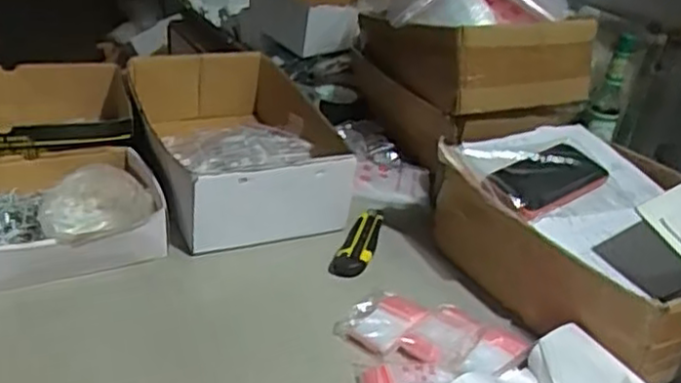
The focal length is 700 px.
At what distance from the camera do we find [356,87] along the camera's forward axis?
1.082m

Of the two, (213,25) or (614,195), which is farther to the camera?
(213,25)

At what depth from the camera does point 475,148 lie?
0.821m

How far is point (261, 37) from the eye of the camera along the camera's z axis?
1.301 meters

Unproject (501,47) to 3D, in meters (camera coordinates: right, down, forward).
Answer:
(0.207, -0.184, 0.898)

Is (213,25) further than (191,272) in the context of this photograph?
Yes

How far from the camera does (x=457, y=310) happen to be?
2.484ft

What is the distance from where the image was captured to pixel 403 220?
94.5 cm

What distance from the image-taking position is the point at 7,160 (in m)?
0.852

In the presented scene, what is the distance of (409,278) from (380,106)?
1.168ft

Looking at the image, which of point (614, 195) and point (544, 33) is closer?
point (614, 195)

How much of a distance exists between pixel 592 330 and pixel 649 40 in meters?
0.460

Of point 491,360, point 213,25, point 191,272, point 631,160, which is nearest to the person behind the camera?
point 491,360

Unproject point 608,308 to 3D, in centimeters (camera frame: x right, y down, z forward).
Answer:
(25.4, 11.1, 66.5)

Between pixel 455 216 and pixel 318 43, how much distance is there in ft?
1.657

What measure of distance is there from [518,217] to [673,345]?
0.190m

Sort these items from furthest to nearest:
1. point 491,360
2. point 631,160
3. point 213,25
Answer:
1. point 213,25
2. point 631,160
3. point 491,360

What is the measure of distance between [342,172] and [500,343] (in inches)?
10.22

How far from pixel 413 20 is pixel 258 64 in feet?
0.734

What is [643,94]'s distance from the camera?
0.984 meters

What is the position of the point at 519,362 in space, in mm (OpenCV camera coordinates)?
(177, 169, 692)

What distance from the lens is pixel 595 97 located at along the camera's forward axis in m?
1.027

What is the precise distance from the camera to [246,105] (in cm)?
103.0
